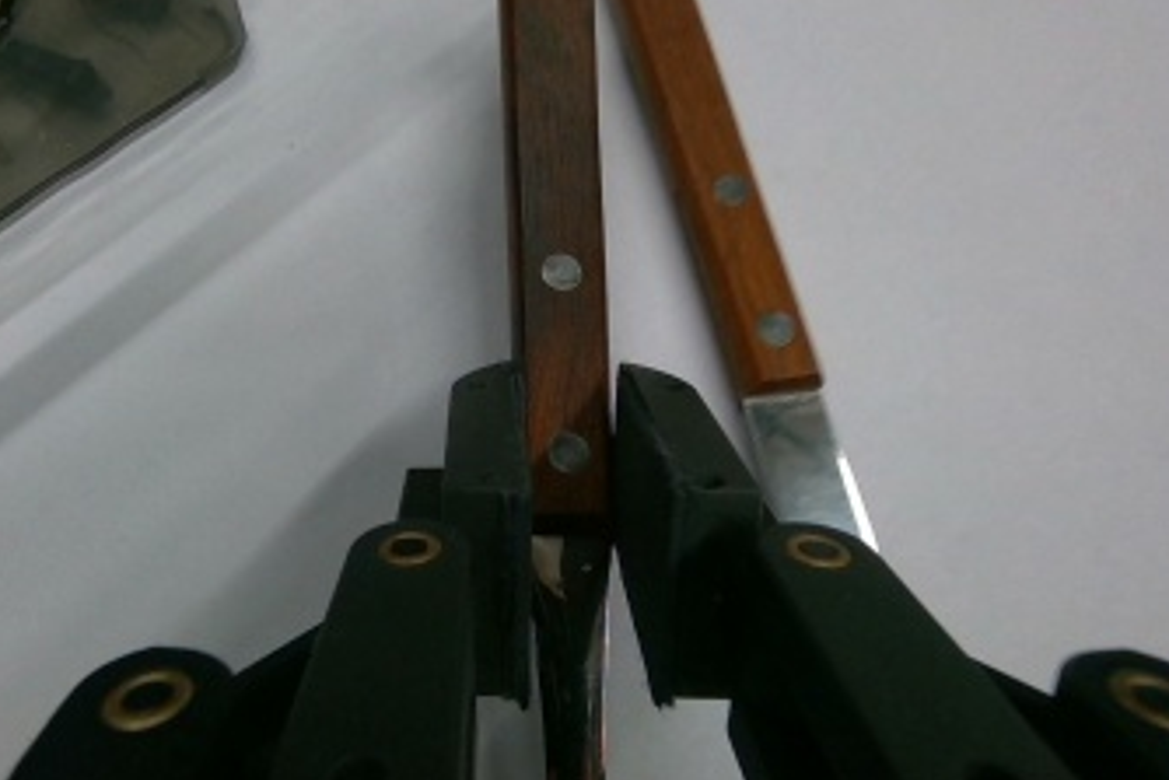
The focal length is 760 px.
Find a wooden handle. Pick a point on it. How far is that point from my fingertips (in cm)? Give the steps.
Where the fingertips would meet: at (569, 424), depth ≈ 11.2 cm
Wooden handle: at (740, 264), depth ≈ 12.5 cm
Ahead = object depth − fingertip depth = 12.5 − 11.2 = 1.3 cm
Right of the fingertips ≈ 2.9 cm
Down from the fingertips ≈ -2.6 cm
Total distance = √(ahead² + right² + down²) = √(1.3² + 2.9² + (-2.6)²) = 4.1 cm
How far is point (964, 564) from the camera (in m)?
0.118
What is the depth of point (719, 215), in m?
0.129
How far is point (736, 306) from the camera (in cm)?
12.2
